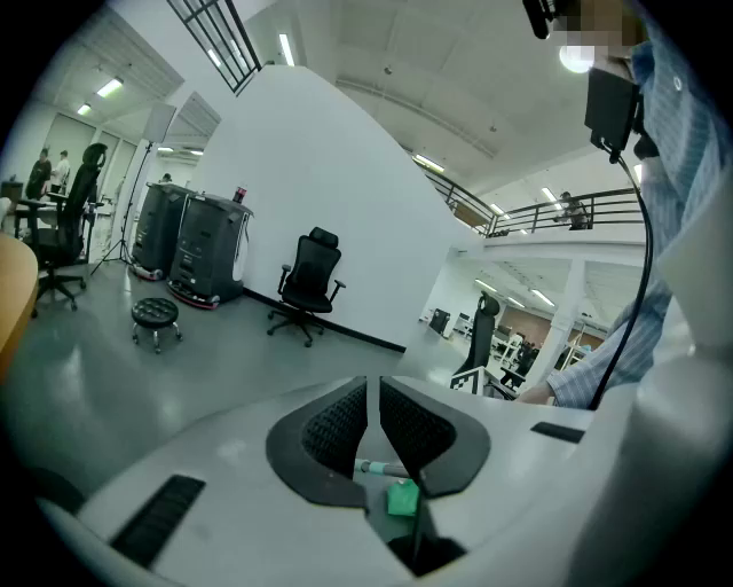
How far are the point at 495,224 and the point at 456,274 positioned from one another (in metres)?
1.975

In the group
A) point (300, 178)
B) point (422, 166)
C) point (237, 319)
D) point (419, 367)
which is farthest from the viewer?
point (422, 166)

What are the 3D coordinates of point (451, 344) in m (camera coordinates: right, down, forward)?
(2.233, 1.423, 4.312)

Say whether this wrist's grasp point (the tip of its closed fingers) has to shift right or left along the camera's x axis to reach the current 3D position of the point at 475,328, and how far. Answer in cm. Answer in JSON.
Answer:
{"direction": "right", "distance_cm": 74.8}

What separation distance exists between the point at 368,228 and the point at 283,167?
4.371 feet

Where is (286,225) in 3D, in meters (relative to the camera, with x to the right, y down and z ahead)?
(-1.000, -0.812, 1.909)

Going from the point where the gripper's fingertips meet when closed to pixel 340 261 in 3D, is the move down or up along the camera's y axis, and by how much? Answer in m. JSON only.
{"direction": "up", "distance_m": 0.427}

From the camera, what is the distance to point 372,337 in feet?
7.727

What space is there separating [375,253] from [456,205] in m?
3.357

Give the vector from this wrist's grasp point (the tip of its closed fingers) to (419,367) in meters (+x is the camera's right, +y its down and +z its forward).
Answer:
(0.679, 0.974, 2.082)

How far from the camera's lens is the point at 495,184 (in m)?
4.330

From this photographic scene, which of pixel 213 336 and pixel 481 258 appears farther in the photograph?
pixel 481 258

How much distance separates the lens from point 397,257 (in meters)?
2.219

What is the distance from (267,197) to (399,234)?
5.672 ft

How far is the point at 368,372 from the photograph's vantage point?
1640 mm

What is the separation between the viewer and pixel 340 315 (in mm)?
2236

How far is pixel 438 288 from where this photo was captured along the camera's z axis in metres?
5.321

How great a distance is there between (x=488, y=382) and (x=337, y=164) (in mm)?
2449

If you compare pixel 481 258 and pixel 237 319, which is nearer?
pixel 237 319

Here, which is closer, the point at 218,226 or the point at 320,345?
the point at 218,226

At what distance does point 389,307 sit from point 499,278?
17.577ft

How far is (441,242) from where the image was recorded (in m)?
2.281

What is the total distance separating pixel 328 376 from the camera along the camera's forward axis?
1337 millimetres

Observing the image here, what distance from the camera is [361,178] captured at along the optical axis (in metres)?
1.938

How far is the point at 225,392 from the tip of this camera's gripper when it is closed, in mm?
1180

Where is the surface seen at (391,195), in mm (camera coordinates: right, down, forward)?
(281, -1242, 2044)

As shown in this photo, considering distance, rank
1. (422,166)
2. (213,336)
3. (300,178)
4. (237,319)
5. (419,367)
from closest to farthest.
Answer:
(213,336), (237,319), (300,178), (419,367), (422,166)
